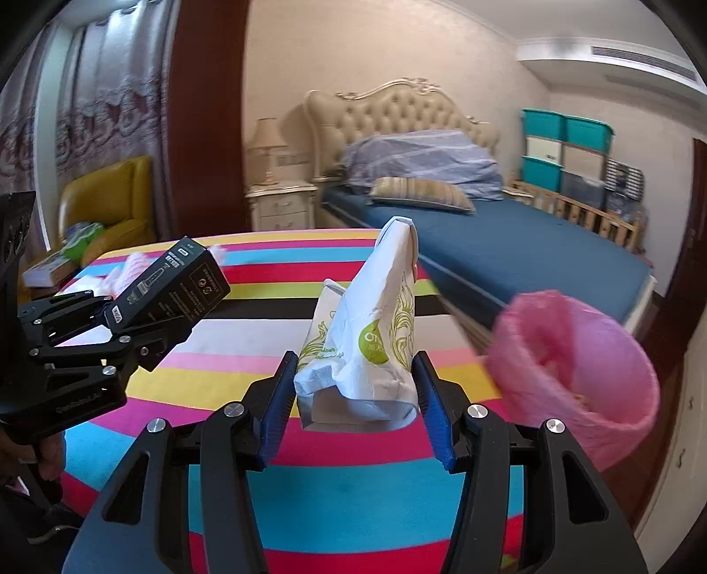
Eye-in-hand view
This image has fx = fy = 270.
distance from camera to the white paper bag at x=366, y=340 (inches): 3.2
distance between the pink bag at x=574, y=375 and the white paper bag at x=366, y=340 (inches): 16.4
Euclidean distance the surface at x=294, y=450 to the surface at x=464, y=276 (inches): 29.5
the pink bag at x=574, y=375 depth (inches): 11.9
the surface at x=330, y=383 depth value (inches): 3.3
distance from camera to the surface at x=391, y=382 (inches): 3.1
the surface at x=416, y=489 distance from viewpoint (inches): 5.4
